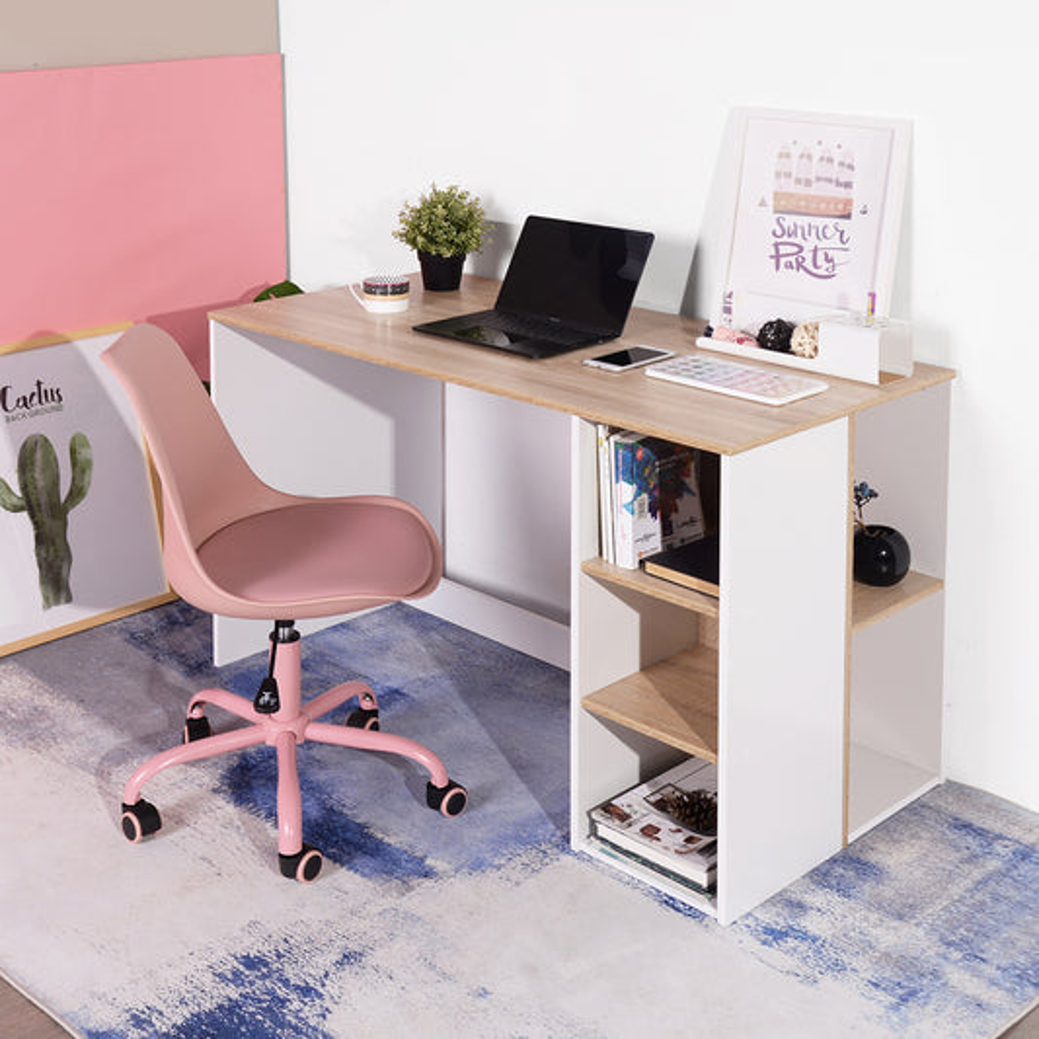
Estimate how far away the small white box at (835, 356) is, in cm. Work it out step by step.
Edge pixels: (697, 339), (913, 360)
Actual size parallel to the image plane ≈ 36.0 cm
Size in the image = sqrt((913 - 697)^2 + (360 - 339)^2) = 217 px
Focal length ≈ 1630 px
Distance from the camera = focal length * actual size / size in the image = 1630 * 36.0 / 217 = 270.4 cm
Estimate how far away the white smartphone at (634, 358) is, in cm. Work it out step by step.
Edge pixels: (589, 367), (669, 351)
Actual size parallel to the image plane ≈ 14.2 cm
Size in the image = sqrt((669 - 589)^2 + (367 - 351)^2) = 82 px
Distance from the camera = focal length * actual size / size in the image = 1630 * 14.2 / 82 = 282.3 cm
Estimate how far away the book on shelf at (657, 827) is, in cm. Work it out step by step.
Edge pixels: (700, 759), (701, 890)
Actual size parallel to the image plane ≈ 22.4 cm
Size in the image = sqrt((701 - 700)^2 + (890 - 759)^2) = 131 px
Distance from the camera = focal length * actual size / size in the image = 1630 * 22.4 / 131 = 278.7 cm
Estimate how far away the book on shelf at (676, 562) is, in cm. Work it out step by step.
Edge pixels: (642, 566), (719, 566)
Actual size parallel to the image plane ≈ 12.5 cm
Size in the image = 719 - 642 = 77 px
Distance from the camera = focal length * actual size / size in the image = 1630 * 12.5 / 77 = 264.6 cm
